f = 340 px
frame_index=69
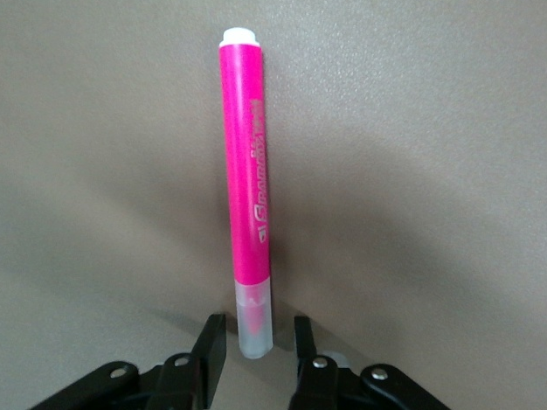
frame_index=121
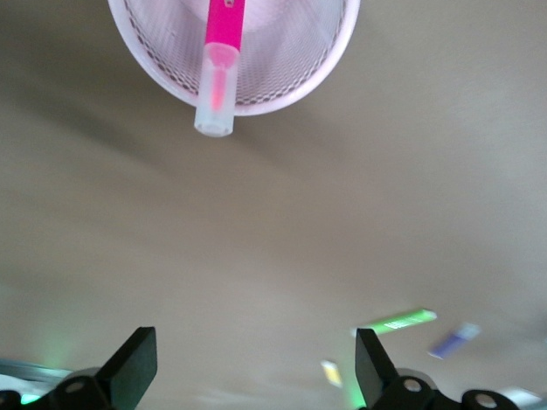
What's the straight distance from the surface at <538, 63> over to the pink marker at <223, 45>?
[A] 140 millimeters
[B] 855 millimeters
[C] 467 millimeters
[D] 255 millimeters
[D]
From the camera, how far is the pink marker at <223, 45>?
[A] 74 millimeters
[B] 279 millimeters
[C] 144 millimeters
[C]
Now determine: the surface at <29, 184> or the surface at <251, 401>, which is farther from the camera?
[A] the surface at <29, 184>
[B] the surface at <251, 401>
[B]
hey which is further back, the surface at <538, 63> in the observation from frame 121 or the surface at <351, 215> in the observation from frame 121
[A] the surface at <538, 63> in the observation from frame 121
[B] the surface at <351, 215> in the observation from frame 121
[B]
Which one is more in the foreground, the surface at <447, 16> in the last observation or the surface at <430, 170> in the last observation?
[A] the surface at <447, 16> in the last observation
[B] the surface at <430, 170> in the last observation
[A]
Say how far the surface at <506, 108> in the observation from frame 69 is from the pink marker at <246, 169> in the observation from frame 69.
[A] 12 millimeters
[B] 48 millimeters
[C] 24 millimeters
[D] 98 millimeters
[D]
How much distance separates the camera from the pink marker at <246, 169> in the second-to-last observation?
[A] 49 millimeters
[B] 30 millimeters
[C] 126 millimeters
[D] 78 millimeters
[C]
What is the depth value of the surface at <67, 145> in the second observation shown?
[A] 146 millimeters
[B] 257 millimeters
[B]
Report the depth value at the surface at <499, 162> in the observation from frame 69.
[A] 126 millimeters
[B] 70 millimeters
[A]
